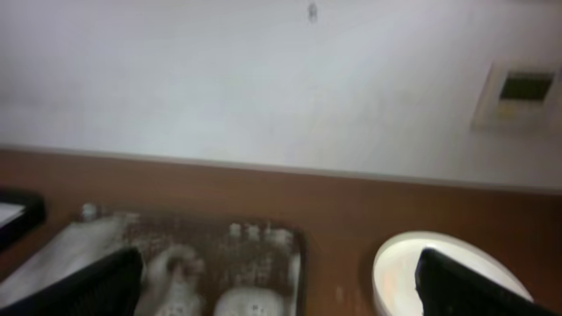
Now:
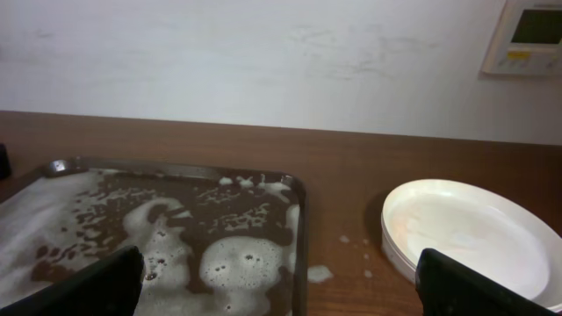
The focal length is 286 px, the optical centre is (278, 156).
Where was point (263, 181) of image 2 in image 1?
[269, 227]
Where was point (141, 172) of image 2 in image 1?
[160, 217]
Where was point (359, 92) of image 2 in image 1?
[360, 139]
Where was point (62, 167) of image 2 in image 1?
[90, 210]
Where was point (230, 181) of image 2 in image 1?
[239, 227]
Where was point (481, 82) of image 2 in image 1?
[474, 134]
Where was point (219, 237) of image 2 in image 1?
[229, 287]
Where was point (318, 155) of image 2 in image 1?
[320, 200]
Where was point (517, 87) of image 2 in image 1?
[508, 138]
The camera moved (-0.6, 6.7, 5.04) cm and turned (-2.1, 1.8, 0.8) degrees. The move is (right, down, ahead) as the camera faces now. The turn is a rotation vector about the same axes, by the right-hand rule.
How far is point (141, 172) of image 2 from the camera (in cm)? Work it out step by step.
Same point in image 1: (160, 217)
Lens distortion: small
Corrected for the turn = (160, 217) rotated by (2.1, -1.8, -0.8) degrees = (151, 209)
Shift in y = 209 - 172 = 37 px
Pixels from centre = 209 - 156 = 53 px
Depth = (focal length * move down - pixels from centre * move ahead) / shift = (286 * 6.7 - 53 * 5.04) / 37 = (1916.2 - 267.12) / 37 = 1649.08 / 37 = 44.6 cm
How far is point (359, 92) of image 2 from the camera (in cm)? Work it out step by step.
Same point in image 1: (360, 139)
Lens distortion: small
Corrected for the turn = (360, 139) rotated by (2.1, -1.8, -0.8) degrees = (350, 128)
Shift in y = 128 - 92 = 36 px
Pixels from centre = 128 - 156 = -28 px
Depth = (focal length * move down - pixels from centre * move ahead) / shift = (286 * 6.7 - (-28) * 5.04) / 36 = (1916.2 - (-141.12)) / 36 = 2057.32 / 36 = 57.1 cm
